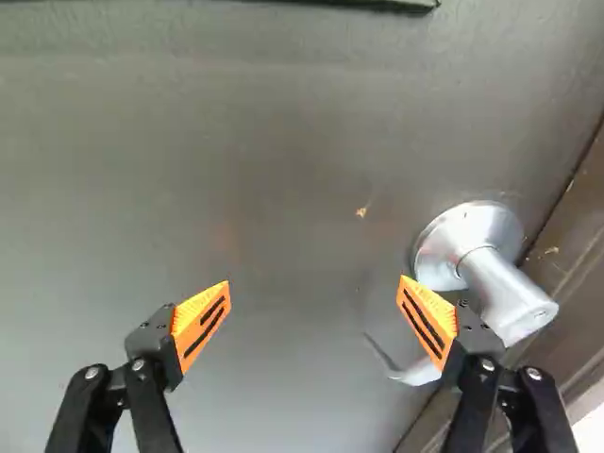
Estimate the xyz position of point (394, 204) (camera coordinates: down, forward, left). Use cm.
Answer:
(-2.2, 16.0, -6.0)

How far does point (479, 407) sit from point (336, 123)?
150mm

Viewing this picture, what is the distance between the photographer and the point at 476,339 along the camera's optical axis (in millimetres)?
108

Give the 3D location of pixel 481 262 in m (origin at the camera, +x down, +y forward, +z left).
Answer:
(0.019, 0.157, -0.120)

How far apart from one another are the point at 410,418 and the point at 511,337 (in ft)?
1.017

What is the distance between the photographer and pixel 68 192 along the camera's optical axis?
142 mm

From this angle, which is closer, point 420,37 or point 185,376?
point 420,37

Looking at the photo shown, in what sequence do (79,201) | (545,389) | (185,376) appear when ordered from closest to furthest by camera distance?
(545,389), (79,201), (185,376)

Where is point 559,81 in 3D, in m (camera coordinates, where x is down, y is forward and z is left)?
(-0.092, 0.127, -0.149)

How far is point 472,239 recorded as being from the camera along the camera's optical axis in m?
0.164

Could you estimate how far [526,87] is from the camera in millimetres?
129

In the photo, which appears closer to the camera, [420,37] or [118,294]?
[420,37]

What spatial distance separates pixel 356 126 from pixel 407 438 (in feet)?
1.601

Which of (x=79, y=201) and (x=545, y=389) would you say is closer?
(x=545, y=389)

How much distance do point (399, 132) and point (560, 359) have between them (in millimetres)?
215

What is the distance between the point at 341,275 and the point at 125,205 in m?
0.163

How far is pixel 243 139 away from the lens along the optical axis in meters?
0.134

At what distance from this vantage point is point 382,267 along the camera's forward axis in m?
0.188

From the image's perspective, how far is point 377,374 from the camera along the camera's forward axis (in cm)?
26.8

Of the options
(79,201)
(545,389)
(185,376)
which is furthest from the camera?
(185,376)

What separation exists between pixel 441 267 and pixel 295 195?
0.421 feet

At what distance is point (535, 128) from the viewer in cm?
14.0

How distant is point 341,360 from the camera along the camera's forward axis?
24.9 cm
